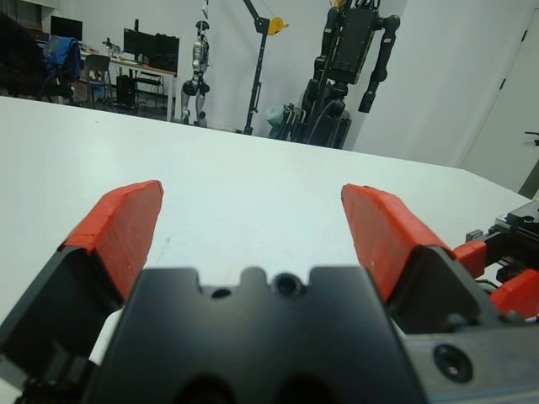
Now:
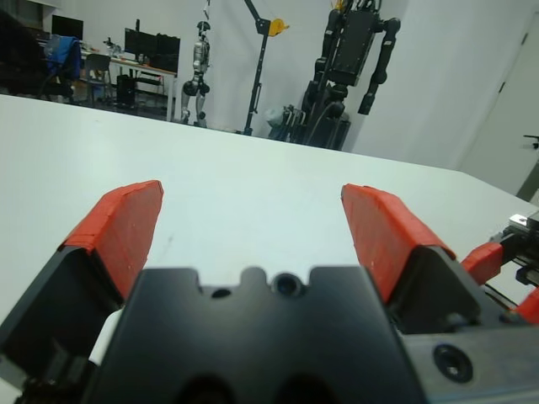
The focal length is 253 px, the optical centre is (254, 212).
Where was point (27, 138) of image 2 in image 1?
[26, 139]
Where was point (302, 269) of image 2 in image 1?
[302, 269]
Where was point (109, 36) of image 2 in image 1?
[108, 37]
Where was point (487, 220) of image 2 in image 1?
[488, 217]
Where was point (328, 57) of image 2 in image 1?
[328, 55]
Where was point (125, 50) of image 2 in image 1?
[125, 50]
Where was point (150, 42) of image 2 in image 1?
[149, 42]
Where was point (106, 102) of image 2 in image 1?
[106, 102]
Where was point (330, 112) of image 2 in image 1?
[330, 110]
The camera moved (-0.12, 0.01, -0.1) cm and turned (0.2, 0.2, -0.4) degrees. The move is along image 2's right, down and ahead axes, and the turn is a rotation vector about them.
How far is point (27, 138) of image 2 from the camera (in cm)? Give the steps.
Same point in image 1: (26, 139)
Lens distortion: small
Corrected for the turn = (26, 139) rotated by (-0.2, -0.2, 0.4) degrees = (25, 138)
Shift in x = 25 - 27 = -2 px, too small to triangulate
Depth by eye: about 35.1 cm
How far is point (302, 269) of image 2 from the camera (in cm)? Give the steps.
Same point in image 1: (302, 269)
Lens distortion: small
Corrected for the turn = (302, 269) rotated by (-0.2, -0.2, 0.4) degrees = (301, 270)
Shift in x = 301 - 302 = -1 px, too small to triangulate
Depth by eye: about 21.5 cm
